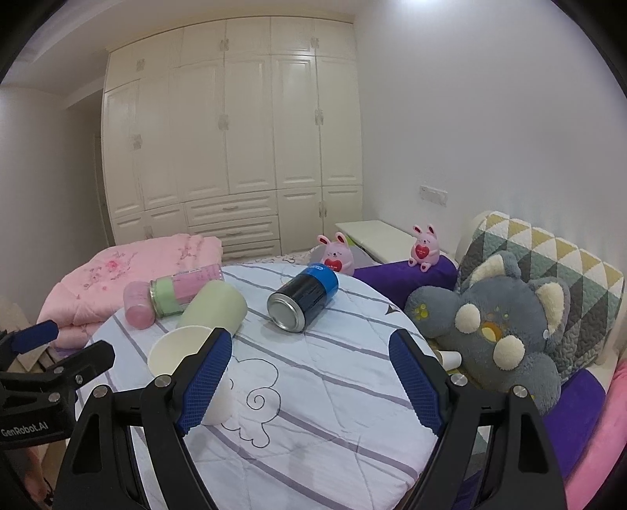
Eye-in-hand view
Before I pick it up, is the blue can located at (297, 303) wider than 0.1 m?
No.
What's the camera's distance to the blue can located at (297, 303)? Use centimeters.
It's roughly 31.0 cm from the lens.
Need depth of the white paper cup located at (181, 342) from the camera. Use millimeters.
About 202 mm.
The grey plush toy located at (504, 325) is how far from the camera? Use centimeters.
I'd say 48.0 cm.
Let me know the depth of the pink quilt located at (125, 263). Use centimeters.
Estimated at 100.3 cm.
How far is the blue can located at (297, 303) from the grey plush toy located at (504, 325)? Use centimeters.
approx 57.3 cm
